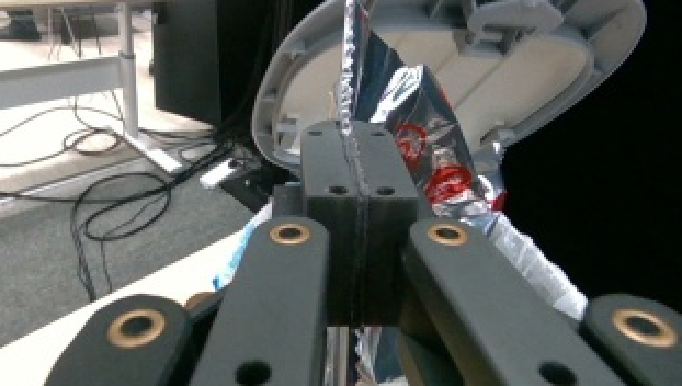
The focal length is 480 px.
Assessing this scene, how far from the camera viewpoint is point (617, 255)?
111.1 centimetres

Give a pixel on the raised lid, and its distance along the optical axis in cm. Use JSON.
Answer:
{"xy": [461, 49], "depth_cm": 21.7}

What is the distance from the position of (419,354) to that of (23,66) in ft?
6.45

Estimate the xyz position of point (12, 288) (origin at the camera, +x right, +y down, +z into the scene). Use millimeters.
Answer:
(-923, 268, 1285)

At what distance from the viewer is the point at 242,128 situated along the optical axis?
203.5 centimetres

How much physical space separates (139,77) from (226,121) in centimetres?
88.3

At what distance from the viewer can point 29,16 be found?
272.5 cm

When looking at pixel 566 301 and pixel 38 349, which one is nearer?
pixel 566 301

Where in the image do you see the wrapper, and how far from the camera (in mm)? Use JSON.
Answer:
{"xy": [417, 139], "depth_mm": 141}

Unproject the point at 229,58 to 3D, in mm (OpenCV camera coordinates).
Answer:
(-427, -514, 1767)

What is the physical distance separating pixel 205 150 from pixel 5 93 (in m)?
0.77

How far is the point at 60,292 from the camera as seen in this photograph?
130.4cm

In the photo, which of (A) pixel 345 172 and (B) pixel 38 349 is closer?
(A) pixel 345 172

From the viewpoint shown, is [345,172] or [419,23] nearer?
[345,172]

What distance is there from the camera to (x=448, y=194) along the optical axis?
139 millimetres

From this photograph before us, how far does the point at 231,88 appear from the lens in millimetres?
1861

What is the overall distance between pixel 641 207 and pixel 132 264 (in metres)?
1.35

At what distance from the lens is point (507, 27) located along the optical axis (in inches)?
8.34

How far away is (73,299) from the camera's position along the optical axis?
1.30 meters
